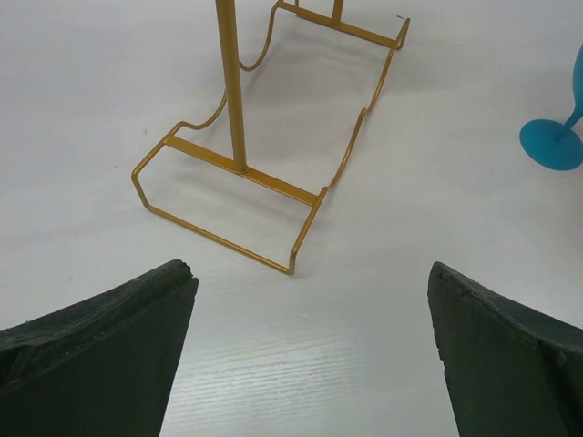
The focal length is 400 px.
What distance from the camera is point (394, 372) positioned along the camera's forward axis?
1.015 feet

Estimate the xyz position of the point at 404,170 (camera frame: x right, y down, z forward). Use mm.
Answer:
(119, -50, 408)

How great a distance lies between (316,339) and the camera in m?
0.323

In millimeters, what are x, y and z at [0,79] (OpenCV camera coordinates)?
(-321, -154, 461)

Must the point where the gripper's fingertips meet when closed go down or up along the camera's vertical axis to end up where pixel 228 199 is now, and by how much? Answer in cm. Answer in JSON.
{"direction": "up", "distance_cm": 3.6}

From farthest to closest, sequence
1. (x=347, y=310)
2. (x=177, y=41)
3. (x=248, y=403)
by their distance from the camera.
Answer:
1. (x=177, y=41)
2. (x=347, y=310)
3. (x=248, y=403)

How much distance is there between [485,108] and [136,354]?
0.473m

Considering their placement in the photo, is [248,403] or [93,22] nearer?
[248,403]

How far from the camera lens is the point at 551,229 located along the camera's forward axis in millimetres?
375

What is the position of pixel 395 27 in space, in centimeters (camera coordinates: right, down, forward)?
(14.2, -25.9, 52.6)

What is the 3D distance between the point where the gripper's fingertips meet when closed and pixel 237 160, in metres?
0.199

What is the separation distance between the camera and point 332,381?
30.7 centimetres

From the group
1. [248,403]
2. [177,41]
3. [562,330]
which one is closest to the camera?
[562,330]

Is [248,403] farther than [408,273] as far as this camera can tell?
No

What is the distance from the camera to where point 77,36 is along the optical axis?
0.500 m

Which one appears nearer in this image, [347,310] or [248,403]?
[248,403]

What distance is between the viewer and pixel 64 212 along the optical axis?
37.9cm

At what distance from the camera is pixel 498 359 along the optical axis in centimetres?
8.3

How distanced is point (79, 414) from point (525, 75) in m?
0.575

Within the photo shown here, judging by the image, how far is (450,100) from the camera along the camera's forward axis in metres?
0.461

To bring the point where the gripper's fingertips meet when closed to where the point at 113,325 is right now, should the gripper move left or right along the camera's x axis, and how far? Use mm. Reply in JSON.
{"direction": "left", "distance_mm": 49}

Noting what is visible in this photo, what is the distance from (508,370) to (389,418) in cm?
24.8

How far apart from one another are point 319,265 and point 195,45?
0.327 metres

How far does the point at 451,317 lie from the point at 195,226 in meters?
0.289

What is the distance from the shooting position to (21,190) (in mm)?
390

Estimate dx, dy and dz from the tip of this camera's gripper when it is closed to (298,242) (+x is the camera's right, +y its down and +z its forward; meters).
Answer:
(-0.001, 0.001, 0.163)

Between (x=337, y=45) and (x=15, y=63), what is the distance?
379 mm
